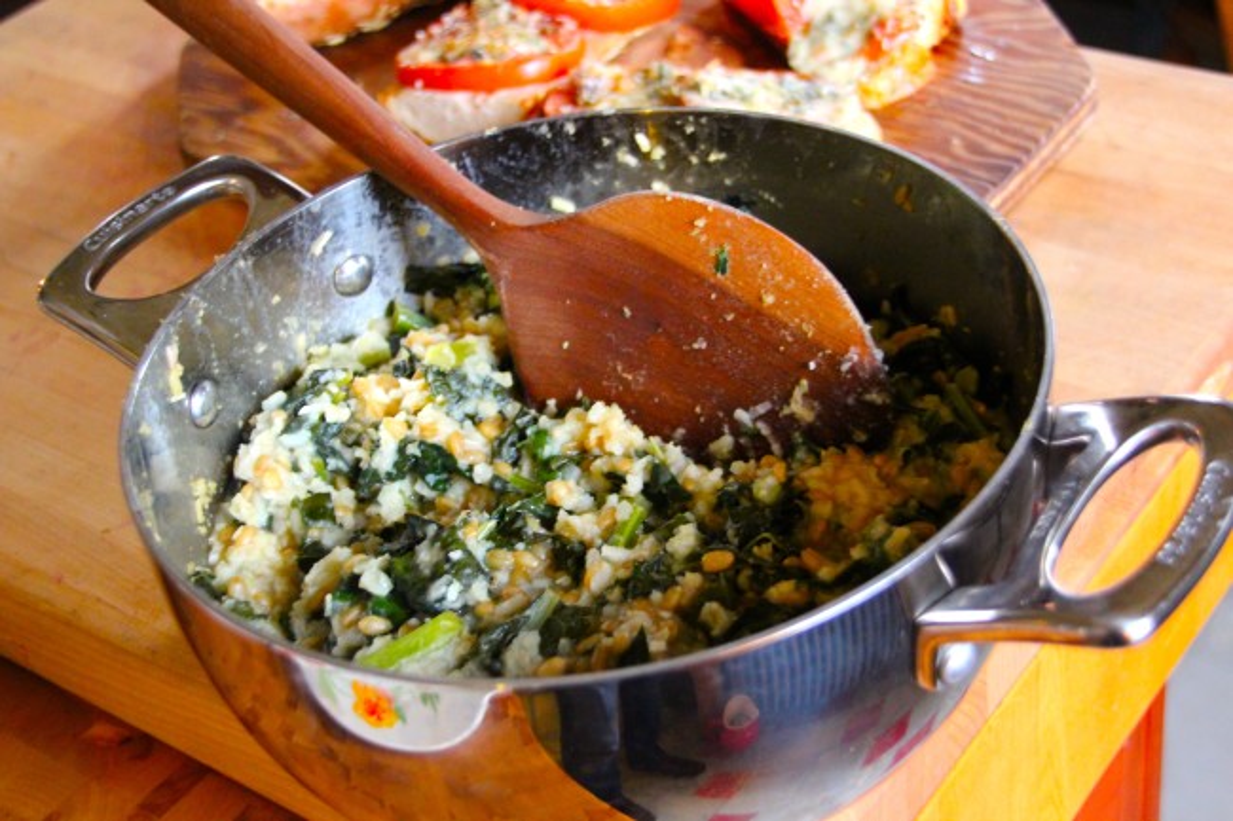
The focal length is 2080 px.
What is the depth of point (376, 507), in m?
0.571
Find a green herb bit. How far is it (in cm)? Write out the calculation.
Location: (416, 641)
Endpoints: (361, 664), (461, 622)
Size in the image = √((461 − 361)² + (664 − 622)²) = 108 px
True size ≈ 2.7 cm
Depth = focal length × true size ÷ size in the image = 2080 × 2.7 ÷ 108 = 52.0 cm
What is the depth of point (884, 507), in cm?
55.0
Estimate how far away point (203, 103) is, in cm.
77.8
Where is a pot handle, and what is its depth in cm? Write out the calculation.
Location: (139, 226)
Endpoints: (61, 321), (262, 165)
Size in the image = √((262 − 61)² + (321 − 165)²) = 254 px
True size ≈ 7.2 cm
Depth = focal length × true size ÷ size in the image = 2080 × 7.2 ÷ 254 = 59.0 cm
